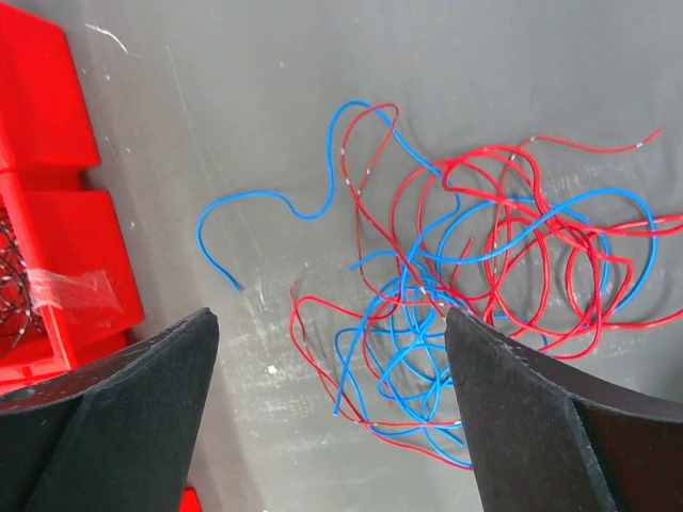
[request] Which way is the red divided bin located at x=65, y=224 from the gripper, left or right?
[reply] Confirmed: left.
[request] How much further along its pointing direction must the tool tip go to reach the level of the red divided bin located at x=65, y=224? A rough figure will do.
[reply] 0.11 m from the fingertips.
